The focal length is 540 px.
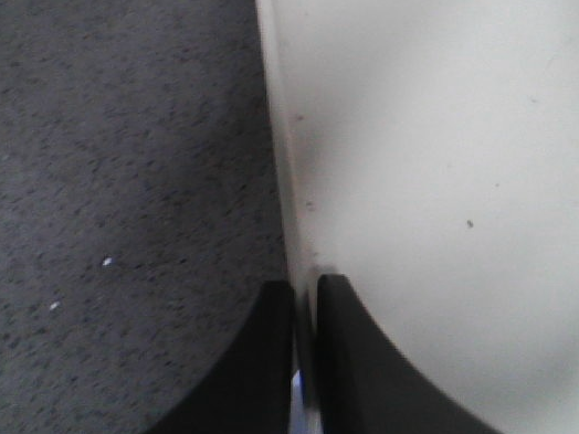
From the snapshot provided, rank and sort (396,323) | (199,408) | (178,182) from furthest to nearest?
(178,182) → (396,323) → (199,408)

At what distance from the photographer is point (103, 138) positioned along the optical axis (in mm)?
307

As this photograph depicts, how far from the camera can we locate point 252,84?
12.30 inches

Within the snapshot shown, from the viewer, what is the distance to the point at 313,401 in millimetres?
114

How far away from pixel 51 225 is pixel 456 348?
23.3cm

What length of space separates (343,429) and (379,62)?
9.7cm

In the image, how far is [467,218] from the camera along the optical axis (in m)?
0.14

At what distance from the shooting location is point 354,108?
0.466ft

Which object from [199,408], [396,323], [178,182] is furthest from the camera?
[178,182]

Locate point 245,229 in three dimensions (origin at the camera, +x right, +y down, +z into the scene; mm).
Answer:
(-23, 7, 298)

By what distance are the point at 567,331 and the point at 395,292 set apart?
0.152 feet

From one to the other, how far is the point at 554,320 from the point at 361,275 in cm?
5.1

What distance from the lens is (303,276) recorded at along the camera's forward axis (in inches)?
5.45

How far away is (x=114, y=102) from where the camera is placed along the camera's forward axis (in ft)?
1.02

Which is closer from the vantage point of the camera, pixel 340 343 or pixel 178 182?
pixel 340 343

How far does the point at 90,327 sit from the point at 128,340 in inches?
0.83

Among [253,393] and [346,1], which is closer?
[253,393]

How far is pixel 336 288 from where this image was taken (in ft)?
0.36

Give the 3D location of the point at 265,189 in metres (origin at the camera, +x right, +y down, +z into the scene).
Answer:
(-0.013, -0.015, 0.301)

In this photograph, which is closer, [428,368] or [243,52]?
[428,368]

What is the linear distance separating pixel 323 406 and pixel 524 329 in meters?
0.07

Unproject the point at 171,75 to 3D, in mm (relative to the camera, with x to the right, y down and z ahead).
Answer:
(-68, -82, 314)

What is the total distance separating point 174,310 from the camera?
290 millimetres
